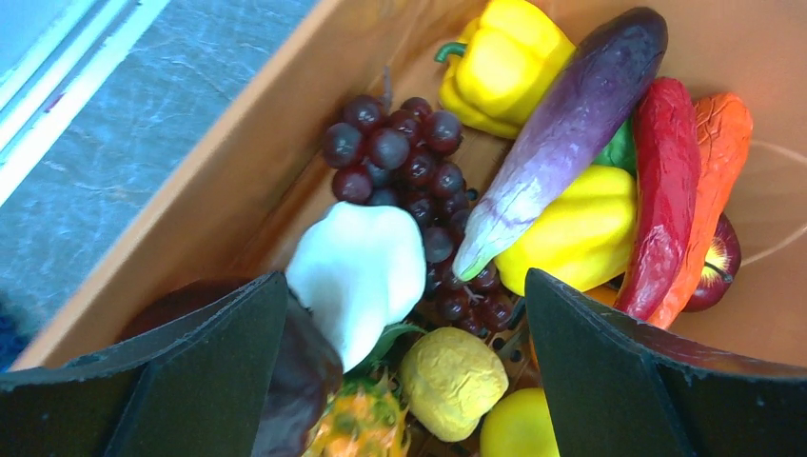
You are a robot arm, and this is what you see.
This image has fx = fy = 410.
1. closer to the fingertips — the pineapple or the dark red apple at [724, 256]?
The pineapple
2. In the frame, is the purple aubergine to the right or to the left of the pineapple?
Right
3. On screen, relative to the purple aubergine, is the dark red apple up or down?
Down
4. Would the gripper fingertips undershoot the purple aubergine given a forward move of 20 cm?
No
